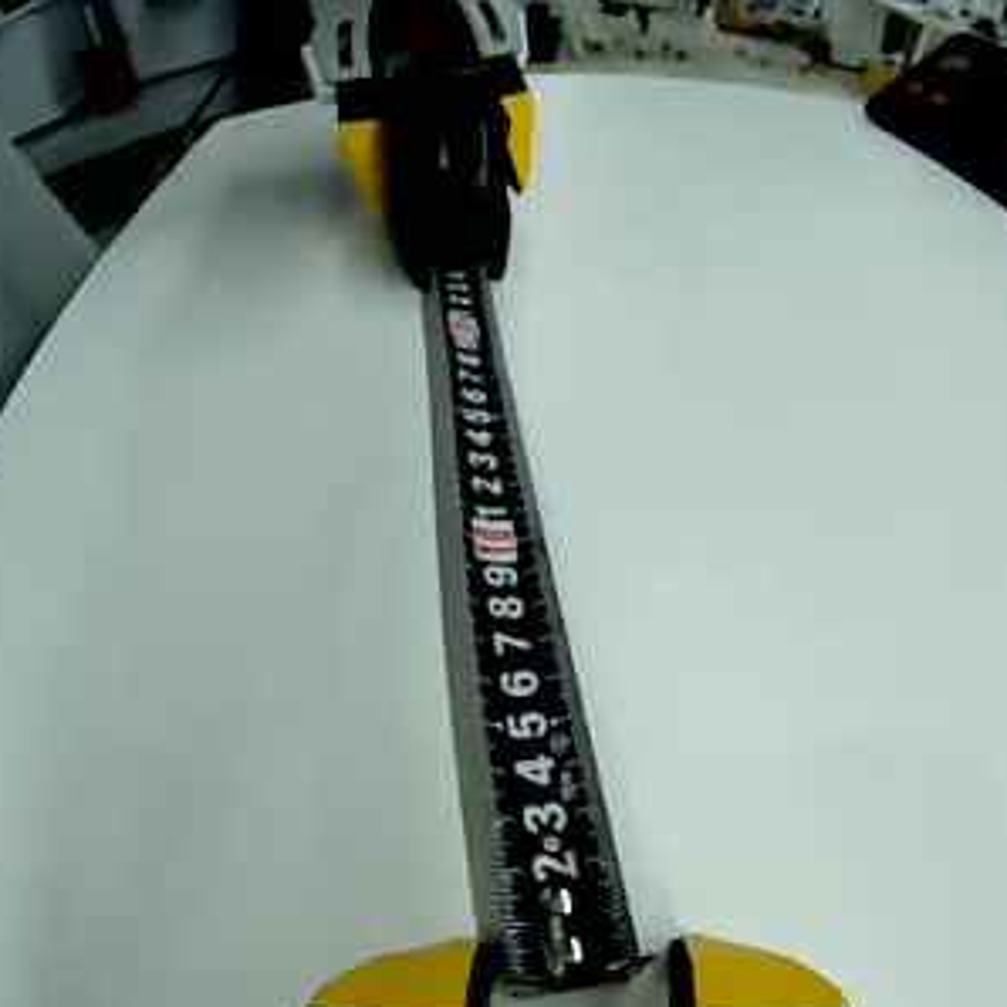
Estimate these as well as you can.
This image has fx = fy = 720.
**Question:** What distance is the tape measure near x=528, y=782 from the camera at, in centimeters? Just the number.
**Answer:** 13.5

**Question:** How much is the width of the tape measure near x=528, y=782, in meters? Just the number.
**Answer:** 0.026

